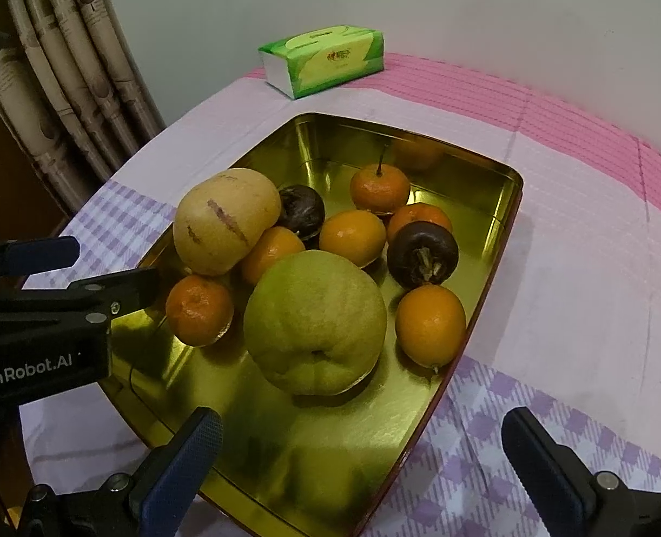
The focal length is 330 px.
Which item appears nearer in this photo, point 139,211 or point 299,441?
point 299,441

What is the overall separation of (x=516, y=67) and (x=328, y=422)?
45.2 centimetres

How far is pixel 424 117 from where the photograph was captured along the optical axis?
0.984 feet

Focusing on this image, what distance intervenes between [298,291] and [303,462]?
0.284 ft

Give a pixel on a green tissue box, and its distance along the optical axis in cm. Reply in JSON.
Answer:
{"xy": [323, 60], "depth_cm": 33.2}

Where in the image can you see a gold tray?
[504,217]

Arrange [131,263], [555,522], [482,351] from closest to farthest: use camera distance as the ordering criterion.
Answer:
[555,522] < [482,351] < [131,263]

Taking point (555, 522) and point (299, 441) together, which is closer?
point (555, 522)

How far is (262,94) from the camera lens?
15.12 inches

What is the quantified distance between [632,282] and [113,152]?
120.2 cm

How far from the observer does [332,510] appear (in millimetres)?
127

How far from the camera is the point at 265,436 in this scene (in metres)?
0.153

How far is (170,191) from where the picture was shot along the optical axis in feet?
0.945

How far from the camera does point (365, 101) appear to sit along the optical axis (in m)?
0.329

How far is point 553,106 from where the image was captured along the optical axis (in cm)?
30.6

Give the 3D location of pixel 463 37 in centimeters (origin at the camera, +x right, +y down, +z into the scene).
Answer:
(16.4, -31.7, 34.1)

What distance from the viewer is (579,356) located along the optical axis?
0.149 m

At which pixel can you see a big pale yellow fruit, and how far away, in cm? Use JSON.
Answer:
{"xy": [223, 220], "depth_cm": 15.3}

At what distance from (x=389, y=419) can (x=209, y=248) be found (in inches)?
4.80

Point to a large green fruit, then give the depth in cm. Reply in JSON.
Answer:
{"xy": [315, 319], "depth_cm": 12.2}

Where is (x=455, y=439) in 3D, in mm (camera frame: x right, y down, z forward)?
(60, 82, 138)
